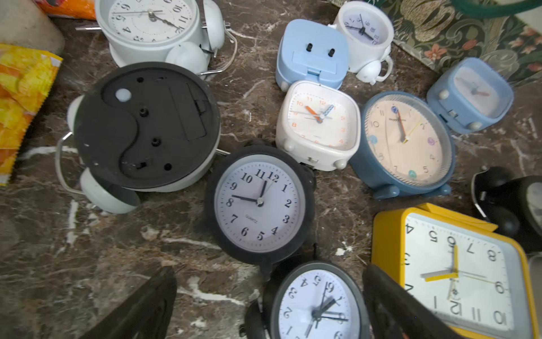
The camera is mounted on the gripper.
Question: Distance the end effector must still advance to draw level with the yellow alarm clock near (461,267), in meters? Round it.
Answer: 0.07

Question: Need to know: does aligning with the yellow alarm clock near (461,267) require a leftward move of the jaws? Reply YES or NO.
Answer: NO

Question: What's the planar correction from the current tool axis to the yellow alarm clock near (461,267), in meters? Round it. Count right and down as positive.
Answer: (0.20, 0.09)

